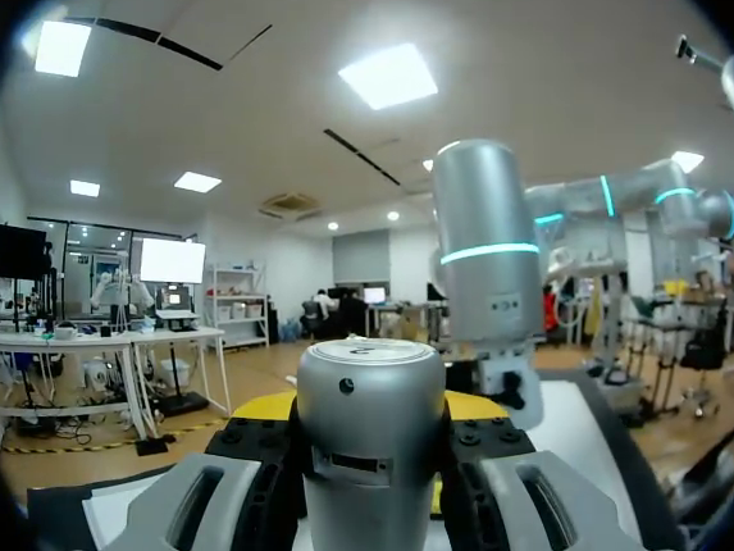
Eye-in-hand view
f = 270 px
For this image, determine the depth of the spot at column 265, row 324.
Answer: Estimated at 499 cm.
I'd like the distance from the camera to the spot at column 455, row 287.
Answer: I'd estimate 23 cm.
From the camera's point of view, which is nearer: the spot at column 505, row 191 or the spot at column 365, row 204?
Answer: Looks like the spot at column 505, row 191.
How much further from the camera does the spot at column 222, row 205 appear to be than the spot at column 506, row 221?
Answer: I'd say 401 cm.
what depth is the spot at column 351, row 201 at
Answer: 455 cm.
